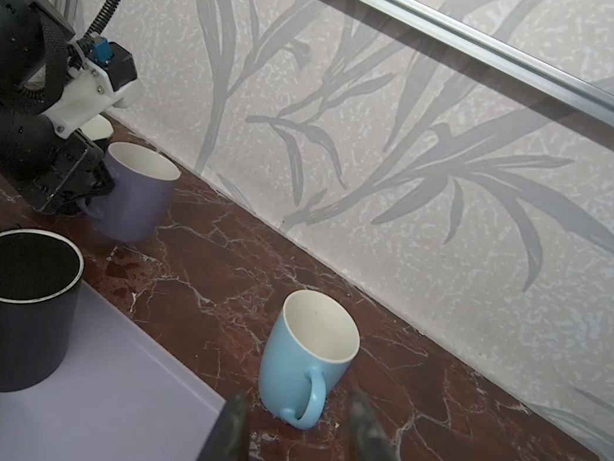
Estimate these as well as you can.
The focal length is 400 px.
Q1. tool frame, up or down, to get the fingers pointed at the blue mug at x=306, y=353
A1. down

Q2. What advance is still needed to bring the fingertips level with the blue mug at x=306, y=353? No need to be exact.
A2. 19 cm

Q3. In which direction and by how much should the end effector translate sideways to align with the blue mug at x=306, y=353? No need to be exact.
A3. right 1 cm

